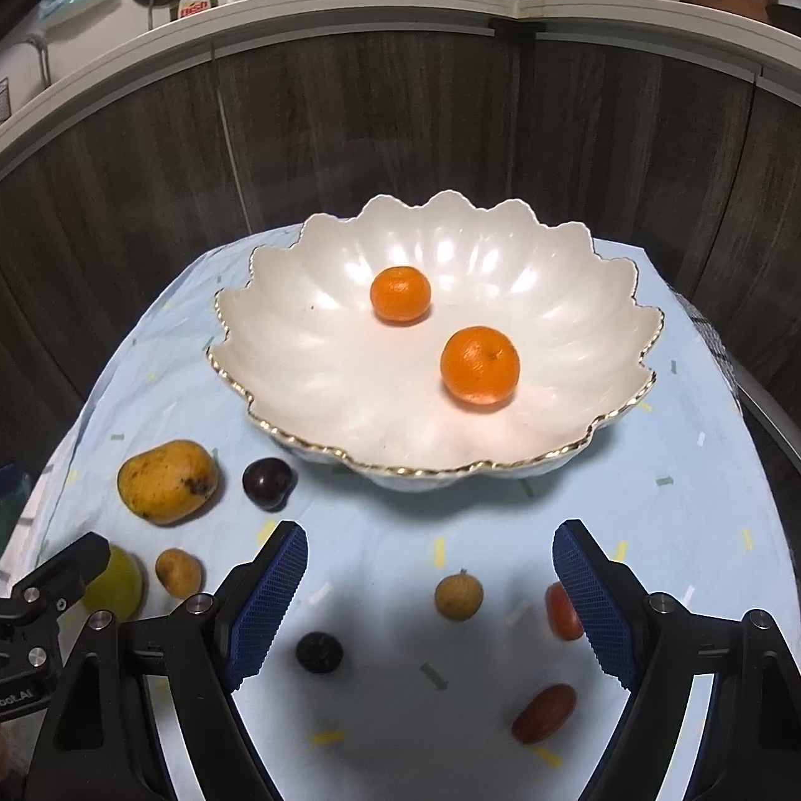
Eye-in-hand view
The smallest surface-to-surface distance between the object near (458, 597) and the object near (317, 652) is 5 cm.
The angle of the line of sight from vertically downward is 41°.
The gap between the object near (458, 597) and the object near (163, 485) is 13 cm.
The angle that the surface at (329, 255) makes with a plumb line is 34°.
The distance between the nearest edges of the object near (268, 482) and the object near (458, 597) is 9 cm.
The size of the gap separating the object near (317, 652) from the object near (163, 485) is 9 cm.
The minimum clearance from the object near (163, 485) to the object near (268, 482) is 2 cm.
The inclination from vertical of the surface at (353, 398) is 87°.
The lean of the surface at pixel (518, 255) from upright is 41°.
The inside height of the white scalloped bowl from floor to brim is 6 cm.
